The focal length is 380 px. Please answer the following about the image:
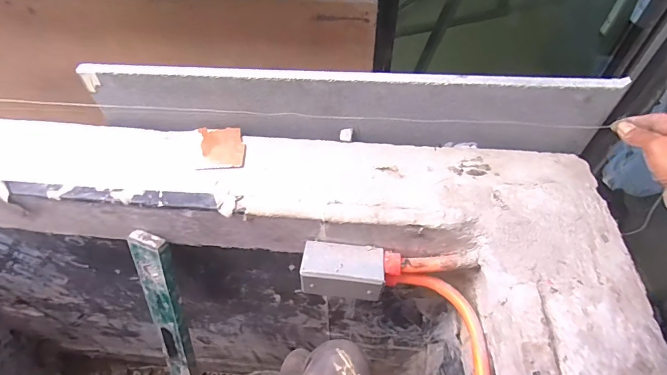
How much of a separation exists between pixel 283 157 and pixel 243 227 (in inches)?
4.72

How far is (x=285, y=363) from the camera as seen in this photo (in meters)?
1.06

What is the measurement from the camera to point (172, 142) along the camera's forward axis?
2.018ft

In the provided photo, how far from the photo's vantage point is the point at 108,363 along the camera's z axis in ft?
4.90

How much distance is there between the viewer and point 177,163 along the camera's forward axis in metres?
0.58

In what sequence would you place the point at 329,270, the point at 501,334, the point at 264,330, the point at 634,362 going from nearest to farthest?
1. the point at 634,362
2. the point at 501,334
3. the point at 329,270
4. the point at 264,330

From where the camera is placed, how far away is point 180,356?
75.3cm

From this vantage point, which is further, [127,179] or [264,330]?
[264,330]

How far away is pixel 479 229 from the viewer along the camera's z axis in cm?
51.3

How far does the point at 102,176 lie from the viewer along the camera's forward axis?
56.6 cm

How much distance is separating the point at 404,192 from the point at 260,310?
48.9 cm

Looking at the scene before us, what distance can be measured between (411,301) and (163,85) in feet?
1.83

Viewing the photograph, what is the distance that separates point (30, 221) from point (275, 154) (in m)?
0.40

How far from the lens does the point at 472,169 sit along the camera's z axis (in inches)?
22.30

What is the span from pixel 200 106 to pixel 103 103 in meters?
0.16

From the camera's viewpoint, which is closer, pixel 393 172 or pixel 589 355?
pixel 589 355

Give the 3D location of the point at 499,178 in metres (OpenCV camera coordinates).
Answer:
(0.239, -0.013, 0.553)

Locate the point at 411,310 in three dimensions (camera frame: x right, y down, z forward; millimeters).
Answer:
(151, 238, 746)

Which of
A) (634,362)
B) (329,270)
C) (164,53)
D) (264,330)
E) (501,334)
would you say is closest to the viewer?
(634,362)

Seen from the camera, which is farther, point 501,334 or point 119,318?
point 119,318

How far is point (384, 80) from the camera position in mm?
530

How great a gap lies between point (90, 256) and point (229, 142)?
1.158 feet

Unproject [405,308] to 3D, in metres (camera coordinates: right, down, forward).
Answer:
(0.140, 0.235, 0.744)
